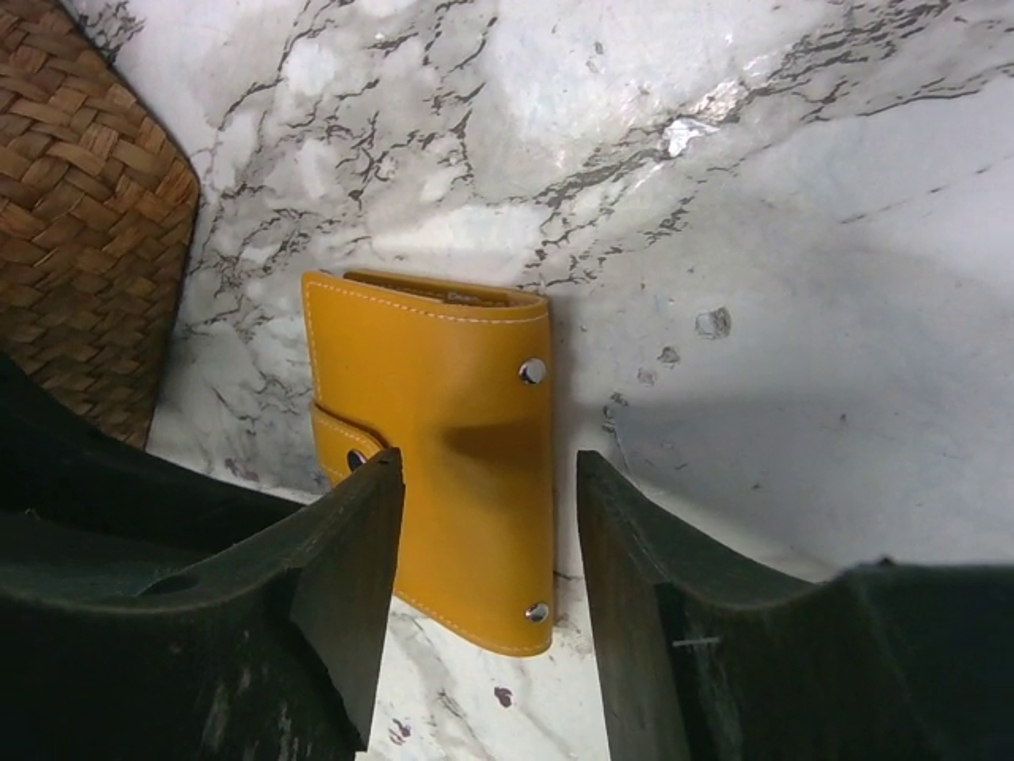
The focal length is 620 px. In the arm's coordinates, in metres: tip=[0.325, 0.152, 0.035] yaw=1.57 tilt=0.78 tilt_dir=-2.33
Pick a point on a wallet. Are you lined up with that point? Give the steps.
Wallet: at (431, 368)
Going straight down, the gripper lands at: (500, 458)
Error right in the picture ≈ -0.018 m
Error up in the picture ≈ 0.022 m
Picture right, in the arm's axes = (cos(yaw), sin(yaw)) = (cos(1.57), sin(1.57)) = (0.001, 1.000)
Picture up, in the arm's axes = (-sin(yaw), cos(yaw)) = (-1.000, 0.001)
Move = error right × picture right + error up × picture up = -0.018 × (0.001, 1.000) + 0.022 × (-1.000, 0.001) = (-0.022, -0.018) m
Target = tip + move = (0.325, 0.152) + (-0.022, -0.018) = (0.303, 0.134) m
Length of the move = √((-0.022)² + (-0.018)²) = 0.028 m
Lined up (within 0.02 m)? 0.028 ≥ 0.02, so no
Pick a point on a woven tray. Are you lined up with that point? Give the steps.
Woven tray: at (97, 186)
Going straight down, the gripper lands at: (500, 458)
Error right in the picture ≈ -0.136 m
Error up in the picture ≈ 0.064 m
Picture right, in the arm's axes = (cos(yaw), sin(yaw)) = (cos(1.57), sin(1.57)) = (0.001, 1.000)
Picture up, in the arm's axes = (-sin(yaw), cos(yaw)) = (-1.000, 0.001)
Move = error right × picture right + error up × picture up = -0.136 × (0.001, 1.000) + 0.064 × (-1.000, 0.001) = (-0.064, -0.136) m
Target = tip + move = (0.325, 0.152) + (-0.064, -0.136) = (0.261, 0.016) m
Length of the move = √((-0.064)² + (-0.136)²) = 0.150 m
Lined up (within 0.02 m)? 0.150 ≥ 0.02, so no
